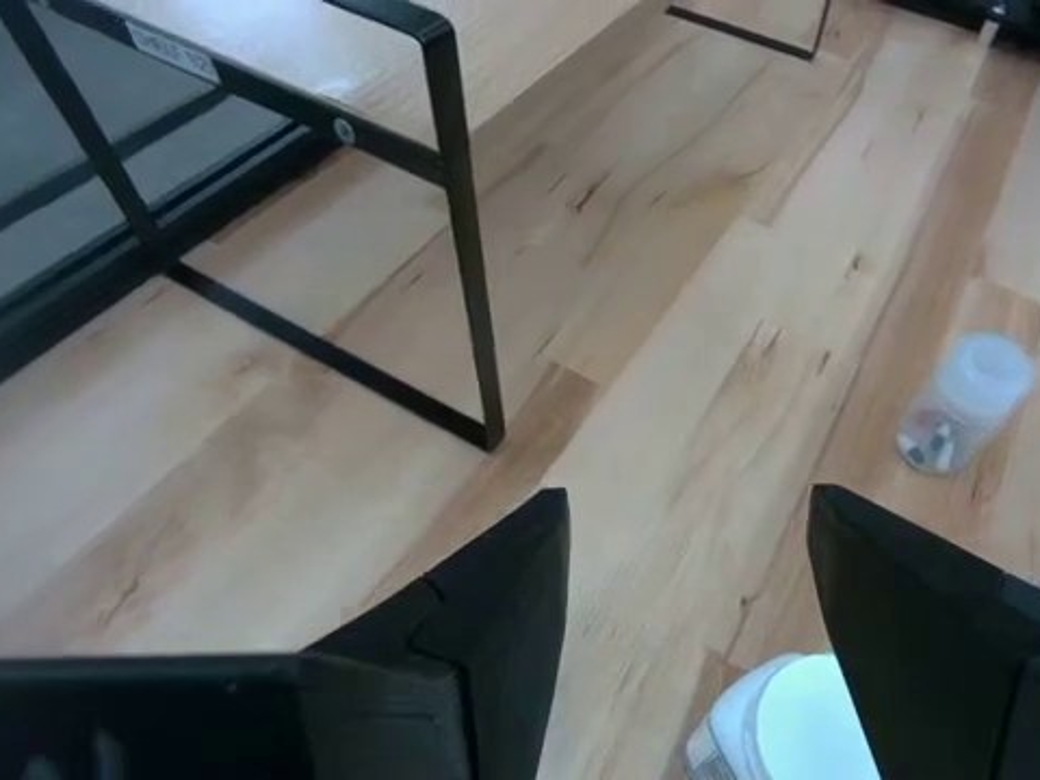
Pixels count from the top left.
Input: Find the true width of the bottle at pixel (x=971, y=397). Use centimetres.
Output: Roughly 3.2 centimetres.
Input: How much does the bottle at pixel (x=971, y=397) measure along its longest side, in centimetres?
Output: Somewhere around 6.9 centimetres.
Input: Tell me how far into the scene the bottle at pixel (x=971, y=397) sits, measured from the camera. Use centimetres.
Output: Maybe 27.5 centimetres.
